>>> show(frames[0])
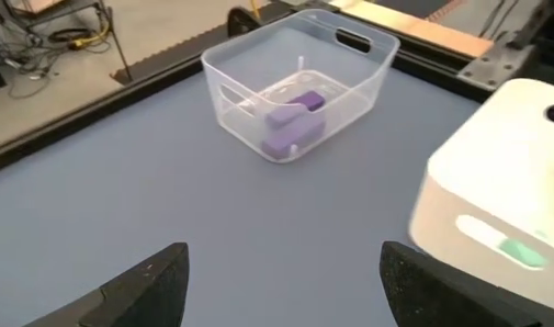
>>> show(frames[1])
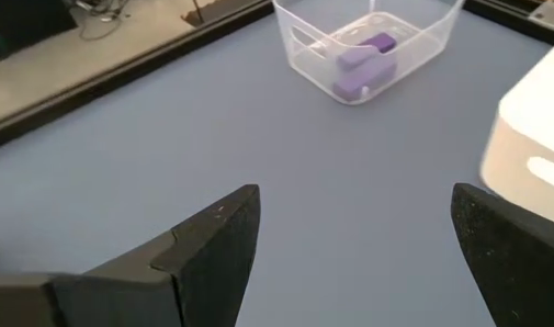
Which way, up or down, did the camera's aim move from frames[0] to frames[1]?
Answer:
down
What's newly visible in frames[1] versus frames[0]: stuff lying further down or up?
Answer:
down
